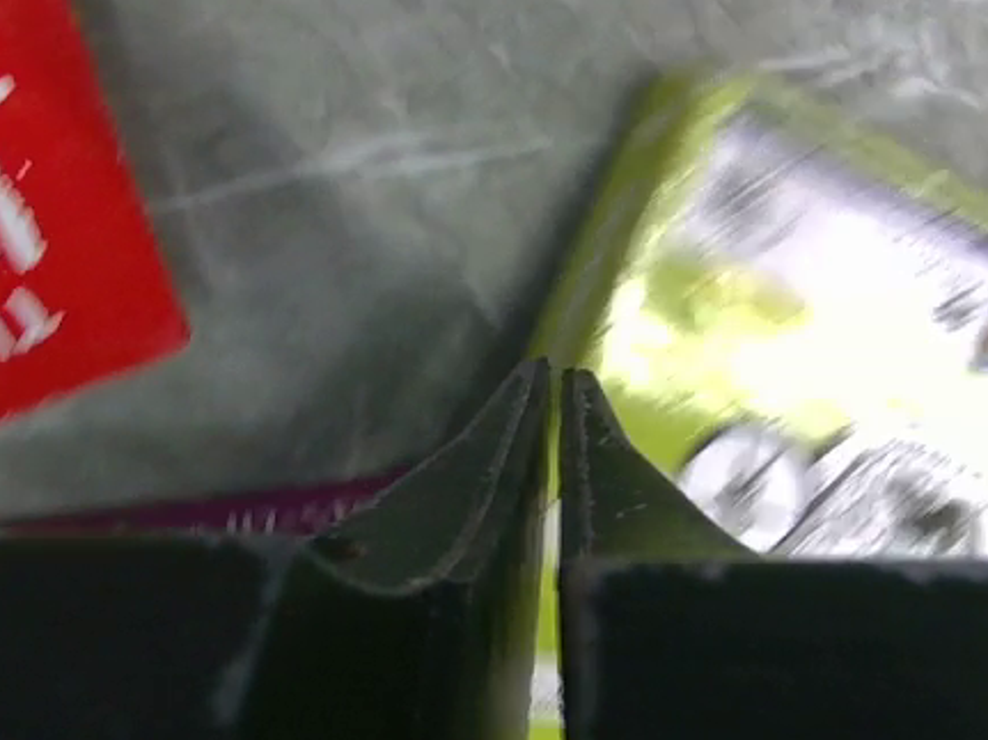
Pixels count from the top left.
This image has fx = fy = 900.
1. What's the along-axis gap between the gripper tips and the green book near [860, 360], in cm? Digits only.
1.9
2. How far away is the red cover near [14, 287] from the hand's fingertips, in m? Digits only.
0.080
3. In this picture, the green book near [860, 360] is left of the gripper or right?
right
